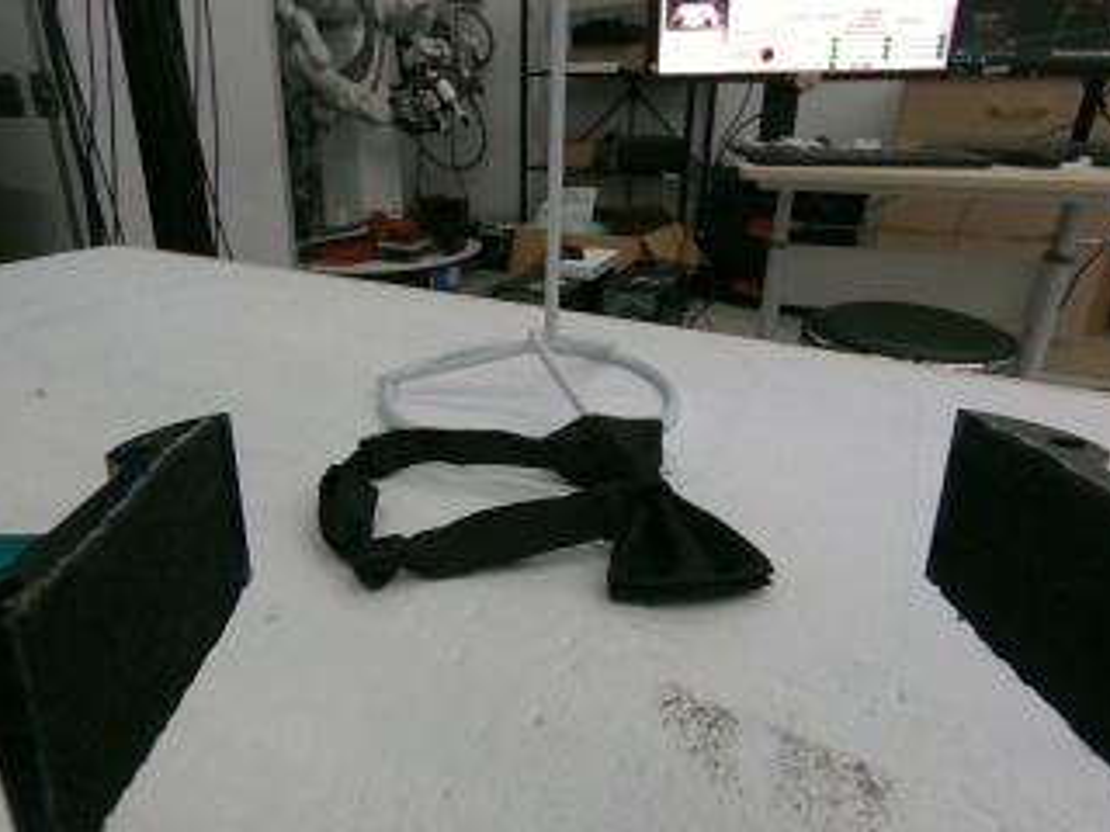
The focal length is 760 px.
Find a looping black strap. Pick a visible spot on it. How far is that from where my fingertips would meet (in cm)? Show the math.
Where the fingertips would meet: pixel (564, 473), depth ≈ 11.2 cm
Looping black strap: pixel (681, 559), depth ≈ 21.6 cm
Ahead = object depth - fingertip depth = 21.6 - 11.2 = 10.4 cm
Right of the fingertips ≈ 4.2 cm
Down from the fingertips ≈ 3.3 cm
Total distance = √(ahead² + right² + down²) = √(10.4² + 4.2² + 3.3²) = 11.7 cm
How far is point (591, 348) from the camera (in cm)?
39.6
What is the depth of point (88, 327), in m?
0.452
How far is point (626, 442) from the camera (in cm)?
27.0
